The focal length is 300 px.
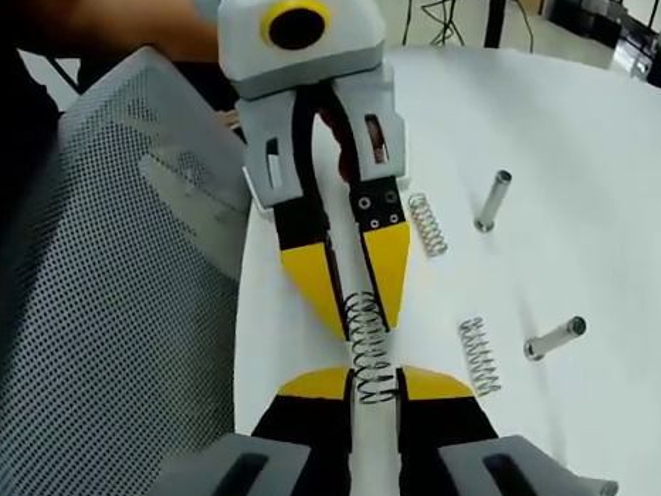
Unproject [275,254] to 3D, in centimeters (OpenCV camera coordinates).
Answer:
(-4.4, 0.5, 24.1)

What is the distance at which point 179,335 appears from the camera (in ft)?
0.67

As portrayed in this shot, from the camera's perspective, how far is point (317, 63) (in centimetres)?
11.6

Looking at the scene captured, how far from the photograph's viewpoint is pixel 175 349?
0.642 ft

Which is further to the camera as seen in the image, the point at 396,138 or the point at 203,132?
the point at 203,132

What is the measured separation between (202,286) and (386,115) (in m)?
0.20

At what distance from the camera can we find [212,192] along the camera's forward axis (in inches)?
11.09

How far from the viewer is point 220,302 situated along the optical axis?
258 millimetres

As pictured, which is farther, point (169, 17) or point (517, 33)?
point (517, 33)

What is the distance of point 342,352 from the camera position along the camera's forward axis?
192mm

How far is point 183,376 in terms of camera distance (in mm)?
193

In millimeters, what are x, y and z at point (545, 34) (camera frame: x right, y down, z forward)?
(2655, -2753, 2346)

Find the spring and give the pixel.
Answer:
(363, 337)

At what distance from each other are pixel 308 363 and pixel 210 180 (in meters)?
0.20

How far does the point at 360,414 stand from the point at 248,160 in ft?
0.52

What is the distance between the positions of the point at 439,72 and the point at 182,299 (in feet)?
1.43

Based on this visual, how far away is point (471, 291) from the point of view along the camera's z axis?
0.643ft

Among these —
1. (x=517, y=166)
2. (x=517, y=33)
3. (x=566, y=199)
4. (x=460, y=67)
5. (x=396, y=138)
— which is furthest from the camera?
(x=517, y=33)
